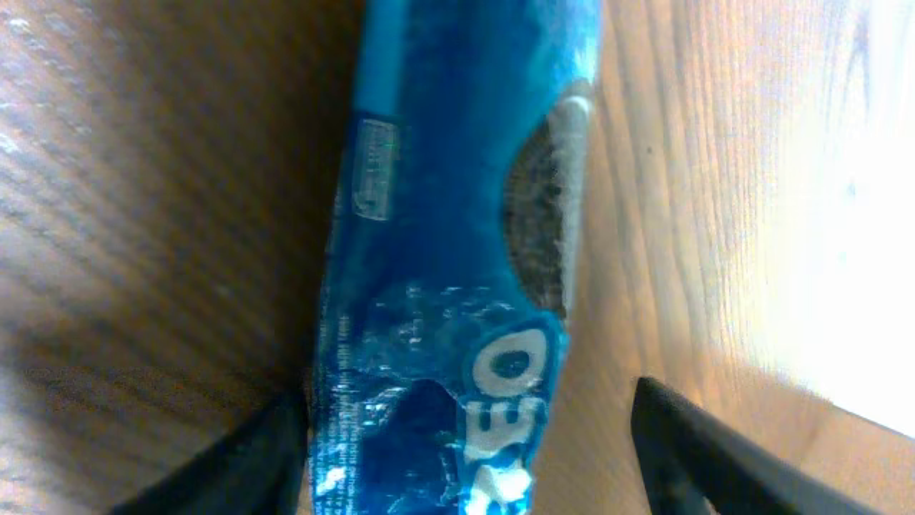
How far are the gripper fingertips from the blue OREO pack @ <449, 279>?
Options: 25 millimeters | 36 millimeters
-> 36 millimeters
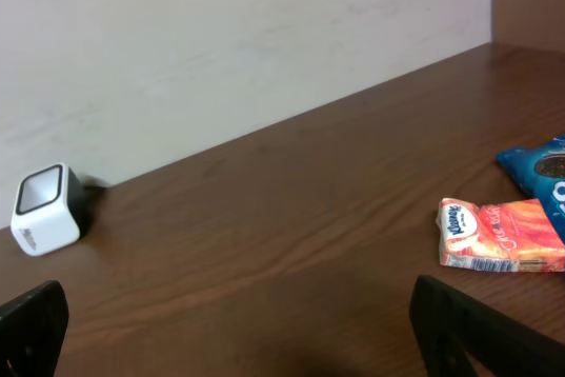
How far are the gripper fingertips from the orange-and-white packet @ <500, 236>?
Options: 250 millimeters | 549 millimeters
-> 250 millimeters
